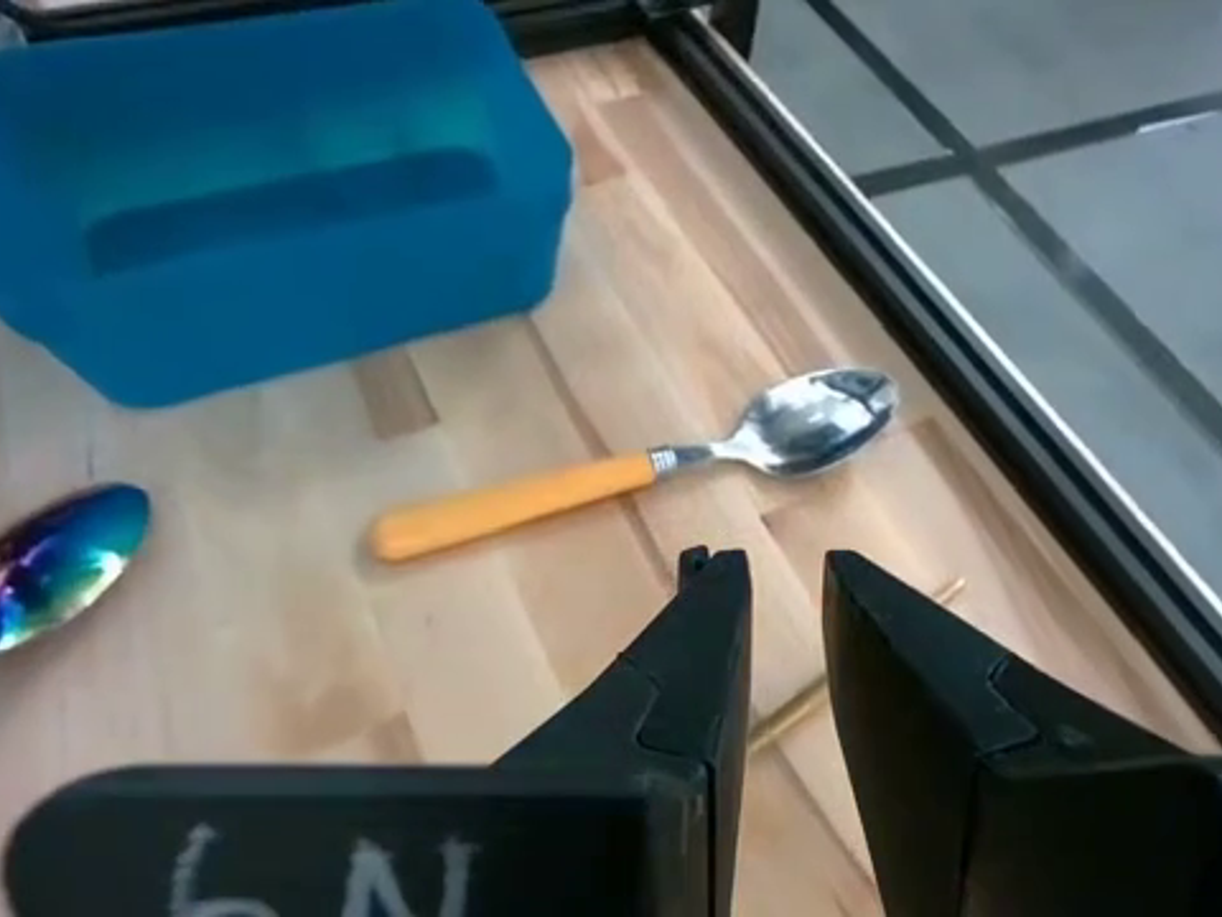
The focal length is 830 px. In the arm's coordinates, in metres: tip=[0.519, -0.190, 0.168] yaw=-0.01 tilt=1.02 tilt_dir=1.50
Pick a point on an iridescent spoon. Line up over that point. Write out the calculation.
Iridescent spoon: at (34, 576)
Where the gripper would land: (705, 856)
Error right in the image ≈ -0.204 m
Error up in the image ≈ 0.067 m
Image right, in the arm's axes = (cos(yaw), sin(yaw)) = (cos(-0.01), sin(-0.01)) = (1.000, -0.010)
Image up, in the arm's axes = (-sin(yaw), cos(yaw)) = (0.010, 1.000)
Move = error right × image right + error up × image up = -0.204 × (1.000, -0.010) + 0.067 × (0.010, 1.000) = (-0.203, 0.069) m
New position = tip + move = (0.519, -0.190) + (-0.203, 0.069) = (0.316, -0.121) m
Length of the move = √((-0.203)² + 0.069²) = 0.214 m
Lined up before moving (within 0.02 m)? 0.214 ≥ 0.02, so no
